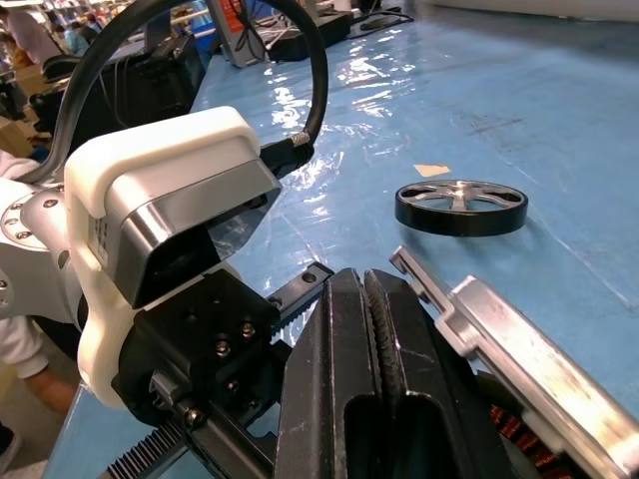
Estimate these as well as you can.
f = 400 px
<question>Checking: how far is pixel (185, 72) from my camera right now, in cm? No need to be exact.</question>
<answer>80 cm</answer>
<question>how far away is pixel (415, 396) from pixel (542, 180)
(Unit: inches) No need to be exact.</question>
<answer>12 in</answer>
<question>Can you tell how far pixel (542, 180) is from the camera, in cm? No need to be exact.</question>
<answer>31 cm</answer>
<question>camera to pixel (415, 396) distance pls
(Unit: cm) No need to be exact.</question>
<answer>6 cm</answer>
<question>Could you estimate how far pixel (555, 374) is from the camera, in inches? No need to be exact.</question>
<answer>3 in</answer>
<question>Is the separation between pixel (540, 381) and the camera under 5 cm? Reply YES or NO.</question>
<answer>NO</answer>
